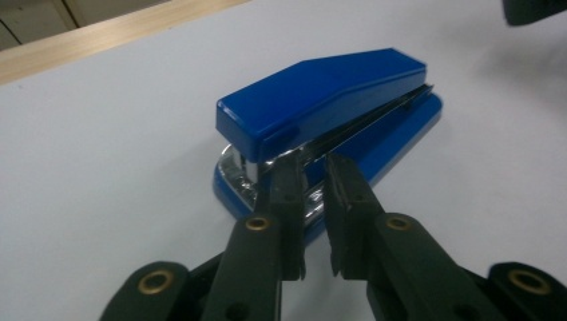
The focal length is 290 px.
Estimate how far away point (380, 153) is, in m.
0.14
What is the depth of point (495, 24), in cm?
24.7
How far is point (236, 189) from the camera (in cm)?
11.9
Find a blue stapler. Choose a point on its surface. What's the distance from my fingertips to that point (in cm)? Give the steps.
Where the fingertips would meet: at (310, 177), depth: about 11.2 cm
Blue stapler: at (351, 104), depth: about 10.6 cm
Forward = object depth - fingertip depth = 10.6 - 11.2 = -0.6 cm
Right of the fingertips: about 1.4 cm
Down from the fingertips: about -2.7 cm
Straight-line distance = sqrt(forward^2 + right^2 + down^2) = sqrt((-0.6)^2 + 1.4^2 + (-2.7)^2) = 3.1 cm
